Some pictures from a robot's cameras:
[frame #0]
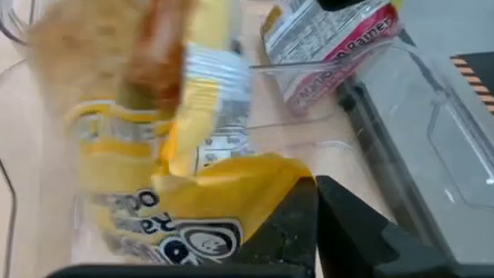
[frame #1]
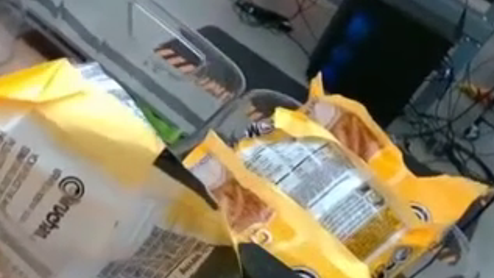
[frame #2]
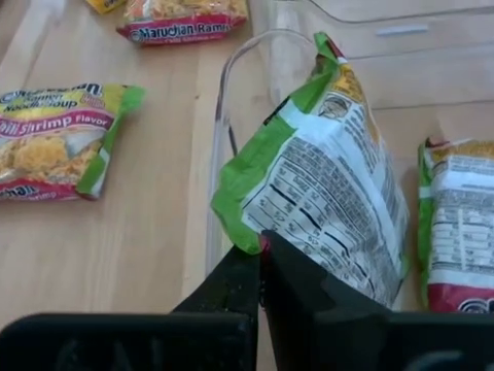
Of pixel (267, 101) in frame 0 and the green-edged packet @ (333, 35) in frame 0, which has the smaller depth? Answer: green-edged packet @ (333, 35) in frame 0
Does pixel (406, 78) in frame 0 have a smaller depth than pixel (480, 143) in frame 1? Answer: yes
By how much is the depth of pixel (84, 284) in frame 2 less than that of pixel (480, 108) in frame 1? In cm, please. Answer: 264.0
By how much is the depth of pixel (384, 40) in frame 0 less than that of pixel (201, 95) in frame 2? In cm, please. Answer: 5.6
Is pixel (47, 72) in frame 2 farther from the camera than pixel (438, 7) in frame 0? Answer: no
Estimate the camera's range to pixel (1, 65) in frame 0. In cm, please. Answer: 29.9
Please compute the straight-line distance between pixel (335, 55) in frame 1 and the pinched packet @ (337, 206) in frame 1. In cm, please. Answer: 216.8
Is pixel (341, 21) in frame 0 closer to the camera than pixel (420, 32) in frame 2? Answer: yes
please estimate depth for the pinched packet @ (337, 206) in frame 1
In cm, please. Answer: 28.1
